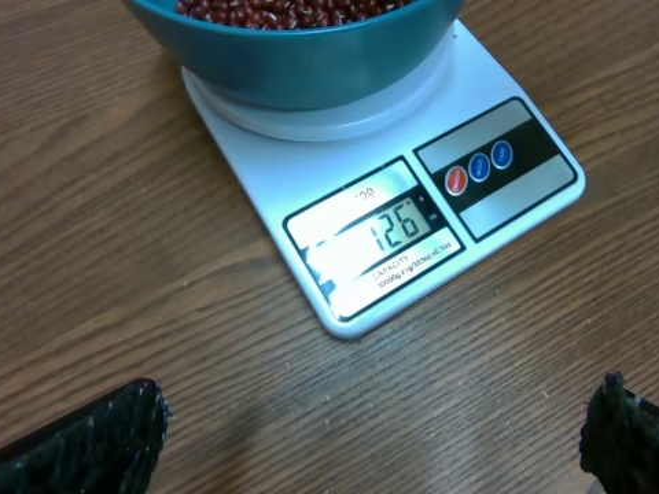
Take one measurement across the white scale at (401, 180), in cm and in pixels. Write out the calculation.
Physical size ≈ 14.9 cm
Edge pixels: (258, 211), (500, 66)
Apparent size = √((500 - 258)² + (211 - 66)²) = 282 px
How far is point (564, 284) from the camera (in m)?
0.22
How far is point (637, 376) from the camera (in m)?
0.20
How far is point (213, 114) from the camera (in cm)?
22.3
